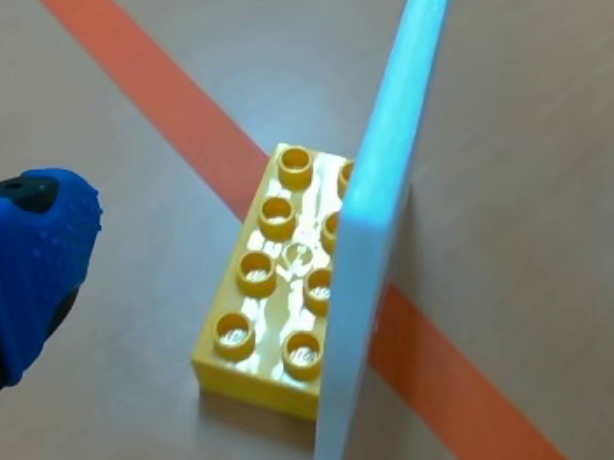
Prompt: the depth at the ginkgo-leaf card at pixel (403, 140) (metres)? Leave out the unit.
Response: 0.083

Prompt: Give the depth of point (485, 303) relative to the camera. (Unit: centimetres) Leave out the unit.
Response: 18.4

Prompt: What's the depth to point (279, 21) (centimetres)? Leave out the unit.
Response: 23.0

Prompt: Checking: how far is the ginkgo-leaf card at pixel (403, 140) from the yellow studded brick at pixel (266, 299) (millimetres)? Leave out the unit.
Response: 85

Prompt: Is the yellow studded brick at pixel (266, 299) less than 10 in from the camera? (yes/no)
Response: Yes.

